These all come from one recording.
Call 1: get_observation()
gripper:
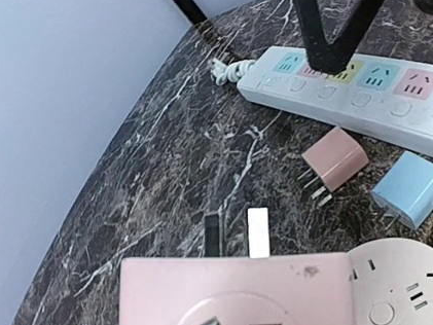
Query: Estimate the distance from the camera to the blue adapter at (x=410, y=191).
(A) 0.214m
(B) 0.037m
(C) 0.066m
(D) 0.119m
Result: A
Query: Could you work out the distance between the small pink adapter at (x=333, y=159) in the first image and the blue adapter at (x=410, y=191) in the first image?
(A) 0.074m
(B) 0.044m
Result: A
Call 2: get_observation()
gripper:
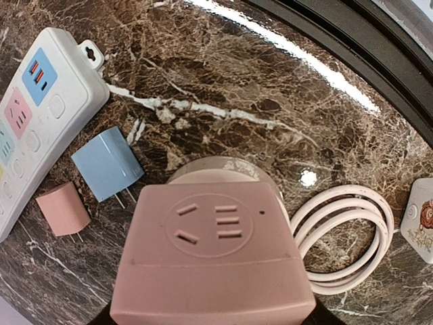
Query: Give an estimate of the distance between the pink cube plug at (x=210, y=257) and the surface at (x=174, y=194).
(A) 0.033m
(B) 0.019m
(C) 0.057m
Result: A
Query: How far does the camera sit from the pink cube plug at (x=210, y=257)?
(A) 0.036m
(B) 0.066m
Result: B
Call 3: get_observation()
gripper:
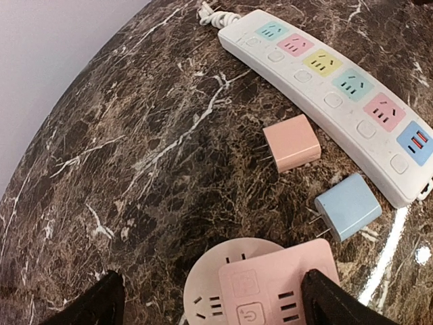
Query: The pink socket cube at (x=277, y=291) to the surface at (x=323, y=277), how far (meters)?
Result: 0.027m.
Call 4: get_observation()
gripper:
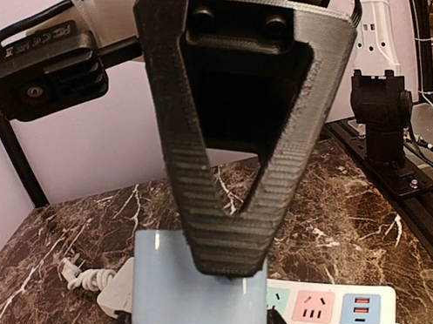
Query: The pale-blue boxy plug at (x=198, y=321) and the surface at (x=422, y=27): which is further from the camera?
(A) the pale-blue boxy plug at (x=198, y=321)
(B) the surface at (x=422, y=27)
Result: B
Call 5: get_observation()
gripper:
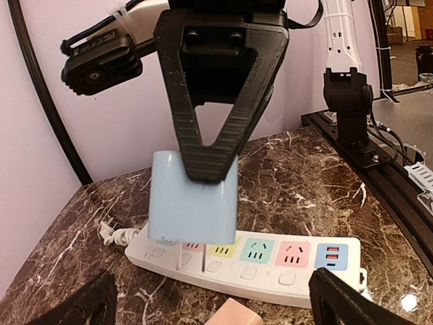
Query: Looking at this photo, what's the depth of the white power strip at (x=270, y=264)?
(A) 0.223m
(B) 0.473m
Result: A
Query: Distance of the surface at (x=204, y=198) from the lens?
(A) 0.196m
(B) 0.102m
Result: B
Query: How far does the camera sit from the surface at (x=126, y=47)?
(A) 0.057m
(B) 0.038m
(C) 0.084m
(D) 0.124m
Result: D
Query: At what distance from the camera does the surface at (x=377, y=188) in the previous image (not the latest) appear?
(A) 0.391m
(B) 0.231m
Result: A
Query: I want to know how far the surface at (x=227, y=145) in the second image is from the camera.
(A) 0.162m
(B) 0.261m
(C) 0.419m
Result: A
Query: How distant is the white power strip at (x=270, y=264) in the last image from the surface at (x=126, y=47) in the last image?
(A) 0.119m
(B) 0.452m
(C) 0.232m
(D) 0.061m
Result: C
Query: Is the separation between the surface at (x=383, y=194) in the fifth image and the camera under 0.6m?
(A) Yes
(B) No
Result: A
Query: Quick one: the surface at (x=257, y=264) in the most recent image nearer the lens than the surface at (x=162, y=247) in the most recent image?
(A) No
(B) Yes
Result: B
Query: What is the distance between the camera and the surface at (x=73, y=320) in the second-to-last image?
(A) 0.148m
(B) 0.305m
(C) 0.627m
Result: B
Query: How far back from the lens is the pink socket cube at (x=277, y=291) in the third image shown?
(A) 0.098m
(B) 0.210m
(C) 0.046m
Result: A
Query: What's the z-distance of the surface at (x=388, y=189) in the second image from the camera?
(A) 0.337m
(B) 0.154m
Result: B
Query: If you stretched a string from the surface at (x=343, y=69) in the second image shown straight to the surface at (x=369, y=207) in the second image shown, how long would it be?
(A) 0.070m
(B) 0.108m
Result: B
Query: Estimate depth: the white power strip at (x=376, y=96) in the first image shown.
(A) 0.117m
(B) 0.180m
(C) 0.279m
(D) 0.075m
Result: C
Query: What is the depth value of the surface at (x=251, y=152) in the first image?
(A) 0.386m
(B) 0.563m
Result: A
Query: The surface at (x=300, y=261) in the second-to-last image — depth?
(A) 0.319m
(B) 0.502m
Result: A
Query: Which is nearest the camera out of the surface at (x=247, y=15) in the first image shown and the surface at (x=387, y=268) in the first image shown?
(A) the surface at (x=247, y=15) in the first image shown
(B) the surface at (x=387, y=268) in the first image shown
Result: B
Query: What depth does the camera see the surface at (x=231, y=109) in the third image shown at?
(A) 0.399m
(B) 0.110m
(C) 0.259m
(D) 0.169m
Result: C
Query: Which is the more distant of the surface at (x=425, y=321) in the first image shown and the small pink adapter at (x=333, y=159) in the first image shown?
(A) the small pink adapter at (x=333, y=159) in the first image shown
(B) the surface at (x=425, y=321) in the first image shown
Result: A
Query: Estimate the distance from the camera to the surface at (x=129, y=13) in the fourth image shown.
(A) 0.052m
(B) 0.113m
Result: B
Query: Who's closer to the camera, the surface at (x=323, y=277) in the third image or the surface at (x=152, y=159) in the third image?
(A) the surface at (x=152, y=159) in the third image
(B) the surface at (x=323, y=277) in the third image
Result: B
